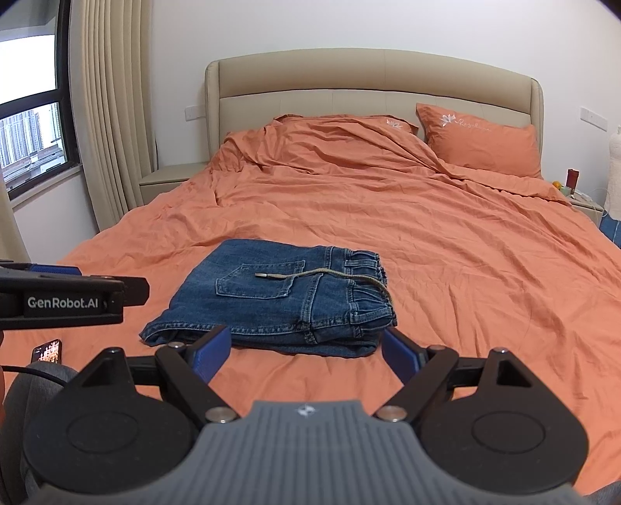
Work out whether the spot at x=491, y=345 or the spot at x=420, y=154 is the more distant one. spot at x=420, y=154
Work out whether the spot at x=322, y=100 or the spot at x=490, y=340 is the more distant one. spot at x=322, y=100
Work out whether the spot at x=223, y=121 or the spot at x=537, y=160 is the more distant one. spot at x=223, y=121
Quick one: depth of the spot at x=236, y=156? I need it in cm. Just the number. 123.0
